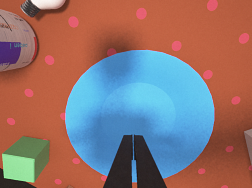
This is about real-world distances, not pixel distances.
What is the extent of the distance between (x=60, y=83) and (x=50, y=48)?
1.46 inches

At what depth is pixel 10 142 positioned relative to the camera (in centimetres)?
18.8

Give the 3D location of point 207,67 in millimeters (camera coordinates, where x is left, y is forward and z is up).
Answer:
(-87, 155, 28)

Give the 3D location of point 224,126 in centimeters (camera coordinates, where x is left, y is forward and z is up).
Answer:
(-11.9, 17.6, -3.9)

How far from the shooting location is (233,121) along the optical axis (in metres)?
0.174

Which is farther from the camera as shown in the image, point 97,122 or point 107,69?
point 97,122

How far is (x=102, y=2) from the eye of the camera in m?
0.138

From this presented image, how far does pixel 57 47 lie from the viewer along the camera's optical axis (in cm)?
15.1

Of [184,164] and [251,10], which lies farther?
[184,164]

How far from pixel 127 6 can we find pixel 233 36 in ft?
0.359

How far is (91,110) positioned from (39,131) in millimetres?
78

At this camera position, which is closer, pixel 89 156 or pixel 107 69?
pixel 107 69

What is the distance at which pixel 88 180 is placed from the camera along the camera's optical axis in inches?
8.11

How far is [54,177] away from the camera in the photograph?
0.672 feet

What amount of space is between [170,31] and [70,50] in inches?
4.09

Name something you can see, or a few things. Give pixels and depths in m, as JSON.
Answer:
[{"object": "block", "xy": [25, 159], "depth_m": 0.154}, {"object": "plate", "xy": [140, 107], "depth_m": 0.166}]

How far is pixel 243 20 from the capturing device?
14.1cm

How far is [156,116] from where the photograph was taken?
169 millimetres
